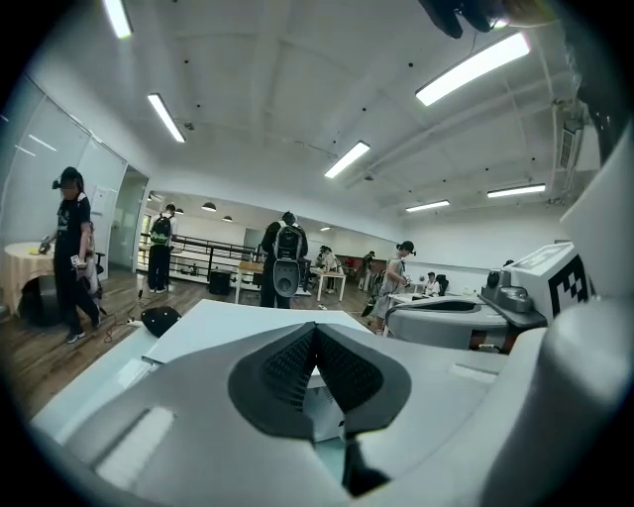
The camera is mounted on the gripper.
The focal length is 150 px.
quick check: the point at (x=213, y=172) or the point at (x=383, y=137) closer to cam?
point at (x=383, y=137)

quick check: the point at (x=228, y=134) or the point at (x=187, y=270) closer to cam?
point at (x=228, y=134)

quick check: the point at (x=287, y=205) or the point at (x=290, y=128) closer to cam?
point at (x=290, y=128)

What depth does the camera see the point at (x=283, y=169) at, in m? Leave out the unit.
3.50

